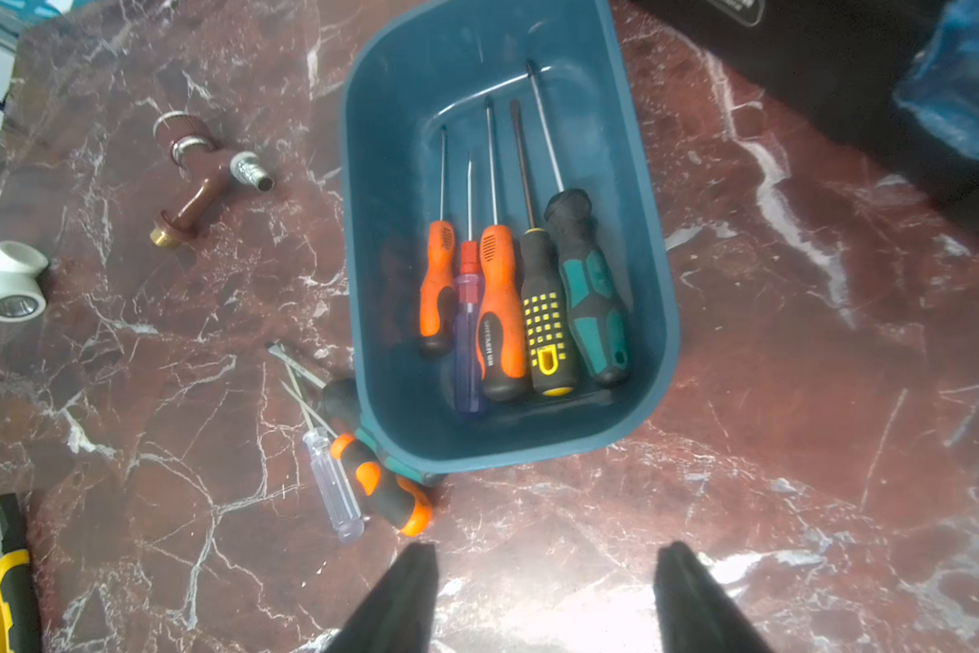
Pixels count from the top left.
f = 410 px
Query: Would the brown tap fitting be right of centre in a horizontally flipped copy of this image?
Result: yes
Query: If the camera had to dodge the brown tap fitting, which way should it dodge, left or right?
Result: right
